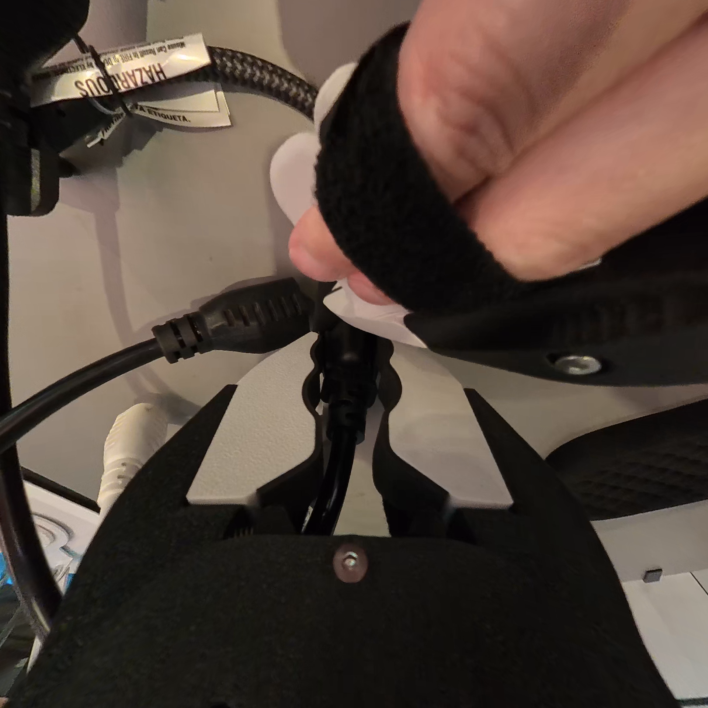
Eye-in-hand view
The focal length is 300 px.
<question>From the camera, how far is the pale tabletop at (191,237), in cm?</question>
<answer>14.0</answer>
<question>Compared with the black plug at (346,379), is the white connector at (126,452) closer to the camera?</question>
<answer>no</answer>
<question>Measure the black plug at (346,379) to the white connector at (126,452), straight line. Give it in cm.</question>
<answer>13.6</answer>
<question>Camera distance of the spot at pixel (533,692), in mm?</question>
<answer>38</answer>
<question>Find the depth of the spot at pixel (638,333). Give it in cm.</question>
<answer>4.1</answer>
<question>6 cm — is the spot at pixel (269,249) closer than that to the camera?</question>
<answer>no</answer>
